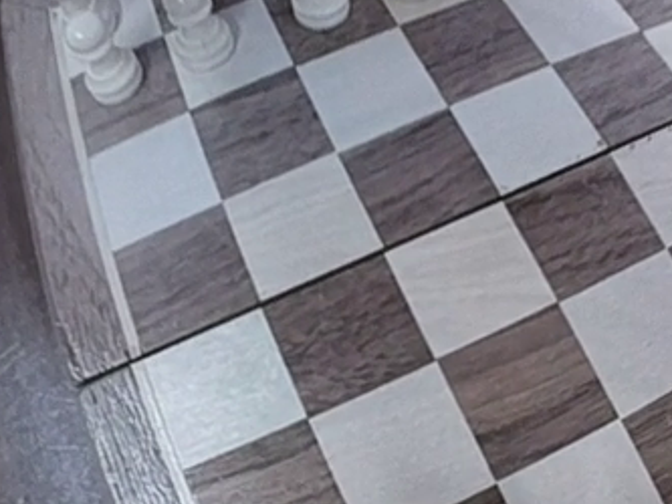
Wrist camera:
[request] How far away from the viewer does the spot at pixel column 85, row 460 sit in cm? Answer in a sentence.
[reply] In camera coordinates, the spot at pixel column 85, row 460 has a depth of 17.4 cm.
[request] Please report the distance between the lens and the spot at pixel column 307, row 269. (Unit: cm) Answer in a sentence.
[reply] The depth of the spot at pixel column 307, row 269 is 15.8 cm.
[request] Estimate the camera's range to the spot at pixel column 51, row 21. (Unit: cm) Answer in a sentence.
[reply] The spot at pixel column 51, row 21 appears at a camera distance of 19.8 cm.
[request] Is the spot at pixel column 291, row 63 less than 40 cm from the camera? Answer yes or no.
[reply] yes
